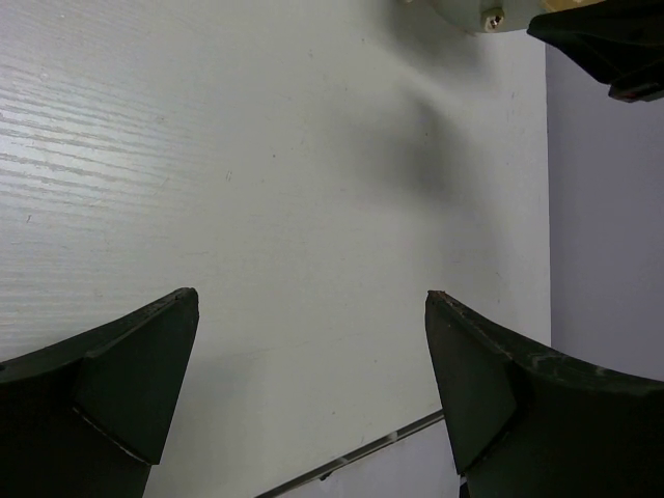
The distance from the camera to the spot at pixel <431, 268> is 416 mm.
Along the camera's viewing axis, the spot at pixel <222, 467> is 241 mm out.
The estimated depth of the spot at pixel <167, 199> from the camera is 220 mm.
